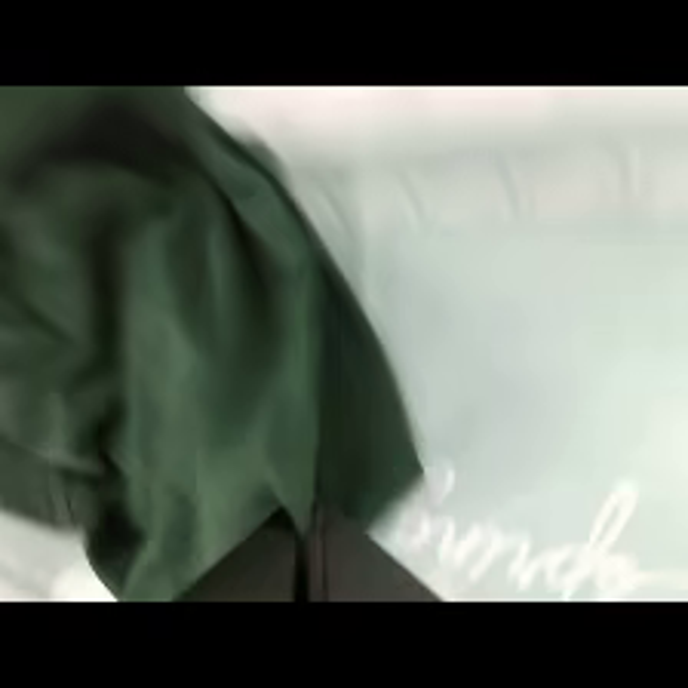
**Question:** what depth is the surface at (462, 124) at
(in cm) No need to be exact. Use a full sentence.
**Answer:** The range from the camera to the surface at (462, 124) is 24cm.

**Question:** what depth is the surface at (459, 256) at
(in cm) No need to be exact. Use a full sentence.
**Answer:** The range from the camera to the surface at (459, 256) is 26cm.

**Question:** what depth is the surface at (342, 271) at
(in cm) No need to be exact. Use a full sentence.
**Answer:** The range from the camera to the surface at (342, 271) is 29cm.

**Question:** what depth is the surface at (582, 563) at
(in cm) No need to be exact. Use a full sentence.
**Answer:** The range from the camera to the surface at (582, 563) is 26cm.

**Question:** what depth is the surface at (413, 410) at
(in cm) No need to be exact. Use a full sentence.
**Answer:** The range from the camera to the surface at (413, 410) is 29cm.

